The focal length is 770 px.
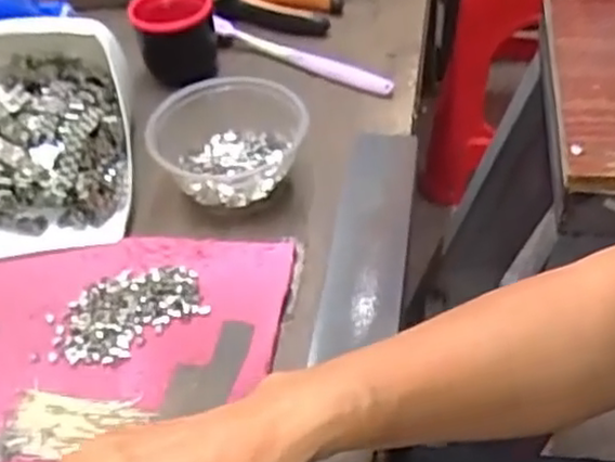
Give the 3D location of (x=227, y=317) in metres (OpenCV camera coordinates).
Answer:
(-0.047, 0.051, 0.450)

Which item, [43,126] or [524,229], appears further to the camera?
[524,229]

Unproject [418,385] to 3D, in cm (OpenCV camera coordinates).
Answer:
(5.0, 7.0, 34.1)

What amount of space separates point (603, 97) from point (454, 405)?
1.290ft

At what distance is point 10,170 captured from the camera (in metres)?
0.521

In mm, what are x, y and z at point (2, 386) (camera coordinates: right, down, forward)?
(-171, 88, 427)

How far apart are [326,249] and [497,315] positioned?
6.03 inches

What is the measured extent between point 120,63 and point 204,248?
0.172 m

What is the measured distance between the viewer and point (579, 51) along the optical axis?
2.284 ft

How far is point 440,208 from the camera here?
4.972ft

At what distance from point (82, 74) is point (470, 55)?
0.956m

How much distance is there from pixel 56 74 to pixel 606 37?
48.5 centimetres

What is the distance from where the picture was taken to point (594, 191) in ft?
1.931

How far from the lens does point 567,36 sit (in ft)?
2.326

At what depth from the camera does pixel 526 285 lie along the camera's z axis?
0.385 m

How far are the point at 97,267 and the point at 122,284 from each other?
1.23 inches

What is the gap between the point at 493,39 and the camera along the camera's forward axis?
1.367m

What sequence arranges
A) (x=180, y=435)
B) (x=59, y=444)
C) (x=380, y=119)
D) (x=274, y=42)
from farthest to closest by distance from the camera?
(x=274, y=42) > (x=380, y=119) > (x=59, y=444) > (x=180, y=435)

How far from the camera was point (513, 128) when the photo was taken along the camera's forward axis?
2.926 feet

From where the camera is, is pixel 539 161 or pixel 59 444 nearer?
pixel 59 444

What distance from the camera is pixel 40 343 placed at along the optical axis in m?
0.447

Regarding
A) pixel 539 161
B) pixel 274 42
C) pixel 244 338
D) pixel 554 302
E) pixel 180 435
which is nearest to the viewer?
pixel 180 435

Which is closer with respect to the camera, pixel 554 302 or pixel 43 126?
pixel 554 302
